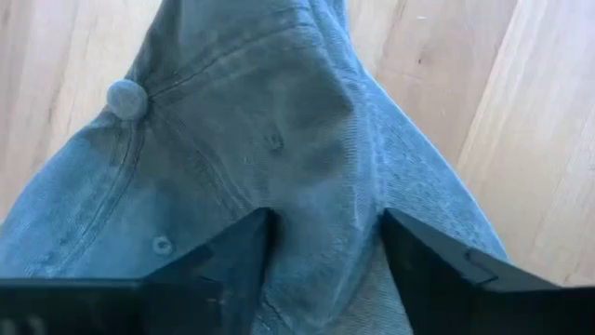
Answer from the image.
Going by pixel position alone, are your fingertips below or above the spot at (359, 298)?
In the photo, the fingertips are above the spot at (359, 298).
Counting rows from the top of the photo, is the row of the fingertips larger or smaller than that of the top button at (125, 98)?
The row number is larger for the fingertips.
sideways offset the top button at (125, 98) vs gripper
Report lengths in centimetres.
Around 7.6 cm to the left.
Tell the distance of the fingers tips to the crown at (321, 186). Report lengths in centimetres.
1.4 cm from the fingertips.
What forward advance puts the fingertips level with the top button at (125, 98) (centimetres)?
About 1.8 cm along the axis.
